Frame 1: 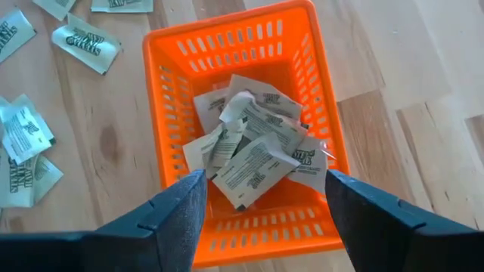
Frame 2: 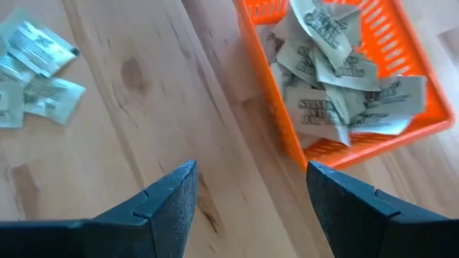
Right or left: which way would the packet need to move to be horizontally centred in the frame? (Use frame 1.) Right
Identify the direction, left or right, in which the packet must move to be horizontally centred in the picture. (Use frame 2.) Right
